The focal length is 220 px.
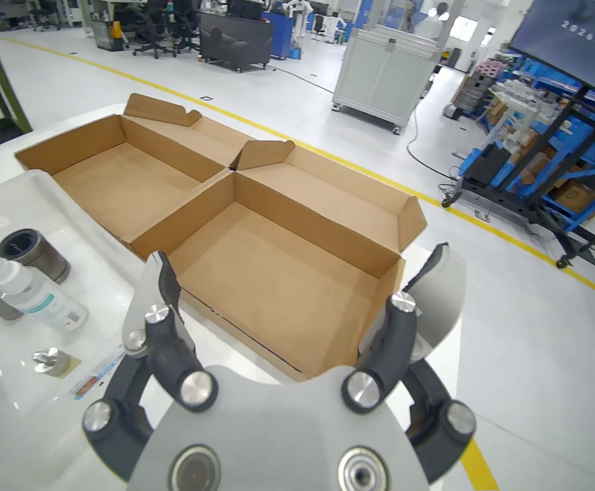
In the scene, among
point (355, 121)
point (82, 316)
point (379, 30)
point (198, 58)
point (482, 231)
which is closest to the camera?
point (82, 316)

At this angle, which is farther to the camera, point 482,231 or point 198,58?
point 198,58

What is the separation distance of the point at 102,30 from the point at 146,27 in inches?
22.56

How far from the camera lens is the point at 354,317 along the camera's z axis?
0.33 m

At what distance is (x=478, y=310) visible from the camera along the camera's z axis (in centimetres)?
104.5

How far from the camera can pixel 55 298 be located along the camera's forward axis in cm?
22.2

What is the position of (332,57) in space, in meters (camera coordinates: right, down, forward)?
(0.957, -3.816, 4.627)

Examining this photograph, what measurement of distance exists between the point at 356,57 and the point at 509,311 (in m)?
2.43

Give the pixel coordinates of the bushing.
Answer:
(34, 253)

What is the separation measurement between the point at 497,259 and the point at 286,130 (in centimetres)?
186.9

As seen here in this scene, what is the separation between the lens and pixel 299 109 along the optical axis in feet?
7.92

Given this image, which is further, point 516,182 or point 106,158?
point 516,182

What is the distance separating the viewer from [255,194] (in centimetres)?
40.7

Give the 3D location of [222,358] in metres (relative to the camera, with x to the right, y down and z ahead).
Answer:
(-0.080, 0.151, 0.269)

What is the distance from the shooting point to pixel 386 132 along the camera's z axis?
2.38m

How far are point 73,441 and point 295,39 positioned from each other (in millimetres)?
5292

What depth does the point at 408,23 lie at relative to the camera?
1.92 meters

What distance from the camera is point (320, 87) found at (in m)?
3.08
